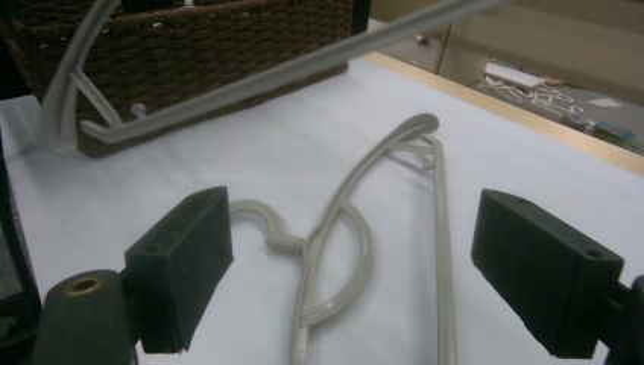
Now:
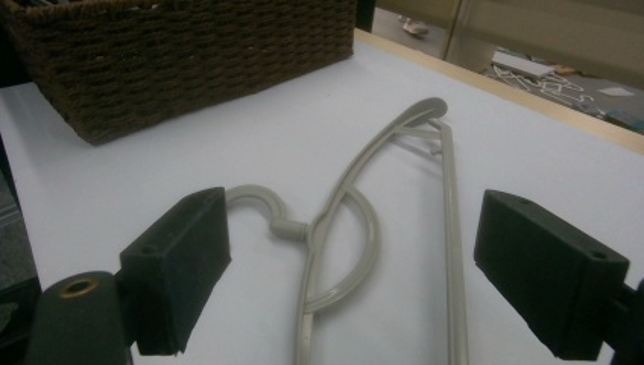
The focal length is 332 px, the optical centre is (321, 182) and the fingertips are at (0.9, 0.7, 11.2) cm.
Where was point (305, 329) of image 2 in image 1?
[300, 343]
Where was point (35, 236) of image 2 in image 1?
[33, 245]
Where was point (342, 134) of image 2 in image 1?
[337, 149]
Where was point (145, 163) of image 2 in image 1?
[143, 177]
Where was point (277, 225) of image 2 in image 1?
[273, 240]
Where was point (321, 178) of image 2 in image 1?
[316, 193]
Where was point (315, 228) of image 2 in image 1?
[310, 242]
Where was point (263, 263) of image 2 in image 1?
[260, 277]
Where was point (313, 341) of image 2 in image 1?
[309, 354]
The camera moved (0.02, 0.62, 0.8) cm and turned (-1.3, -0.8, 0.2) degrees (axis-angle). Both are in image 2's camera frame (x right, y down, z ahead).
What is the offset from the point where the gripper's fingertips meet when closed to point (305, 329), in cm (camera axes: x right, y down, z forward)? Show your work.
In image 1: (300, 343)
Lens distortion: small
With the camera's turn undone = (300, 343) rotated by (1.3, 0.8, -0.2) degrees = (305, 334)
Shift in y = 334 - 329 = 5 px, too small to triangulate
Estimated depth ≈ 19.3 cm
Right of the camera = (x - centre x) × depth / focal length = (305 - 321) × 19.3 / 332 = -0.9 cm
Down from the camera = (y - centre y) × depth / focal length = (329 - 182) × 19.3 / 332 = 8.5 cm
From the fingertips = (right, down, depth) - fingertips = (-0.9, 8.5, 19.3) - (0.9, 0.7, 11.2) = (-1.8, 7.8, 8.1) cm
Between the fingers? no
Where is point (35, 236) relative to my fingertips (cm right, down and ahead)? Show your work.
In image 1: (33, 245)
Lens distortion: small
With the camera's turn undone = (33, 245) rotated by (1.3, 0.8, -0.2) degrees = (42, 238)
Shift in x = 42 - 35 = 7 px, too small to triangulate
Estimated depth ≈ 24.1 cm
Right of the camera ≈ -21.0 cm
Down from the camera ≈ 4.0 cm
From the fingertips = (right, down, depth) - fingertips = (-21.0, 4.0, 24.1) - (0.9, 0.7, 11.2) = (-21.9, 3.3, 12.9) cm
Between the fingers? no
